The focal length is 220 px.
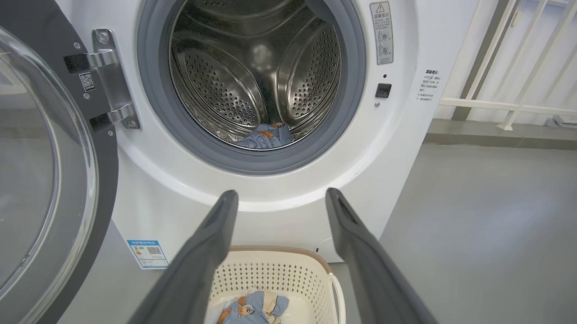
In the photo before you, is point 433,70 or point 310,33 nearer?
point 433,70

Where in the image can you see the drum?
(257,76)

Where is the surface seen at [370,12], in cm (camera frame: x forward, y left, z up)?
(29.2, -11.1, 19.6)

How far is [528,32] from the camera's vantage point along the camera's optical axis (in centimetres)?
108.2

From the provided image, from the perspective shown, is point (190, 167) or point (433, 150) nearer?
point (190, 167)

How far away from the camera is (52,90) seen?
16.0 centimetres

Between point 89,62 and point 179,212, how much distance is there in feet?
0.91

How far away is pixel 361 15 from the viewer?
29.4 centimetres

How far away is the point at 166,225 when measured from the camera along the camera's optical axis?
434mm

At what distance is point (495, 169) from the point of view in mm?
1020

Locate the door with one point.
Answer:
(50,171)

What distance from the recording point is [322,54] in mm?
662

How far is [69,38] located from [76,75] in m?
0.04

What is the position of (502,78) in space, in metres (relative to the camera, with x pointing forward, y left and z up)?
(1.231, -1.249, 0.465)

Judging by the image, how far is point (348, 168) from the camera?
419 millimetres

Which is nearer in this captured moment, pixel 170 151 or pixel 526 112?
pixel 170 151

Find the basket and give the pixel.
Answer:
(279, 274)

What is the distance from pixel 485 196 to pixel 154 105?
112.7cm

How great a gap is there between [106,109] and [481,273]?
89.0cm

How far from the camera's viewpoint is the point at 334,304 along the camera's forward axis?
1.311 feet
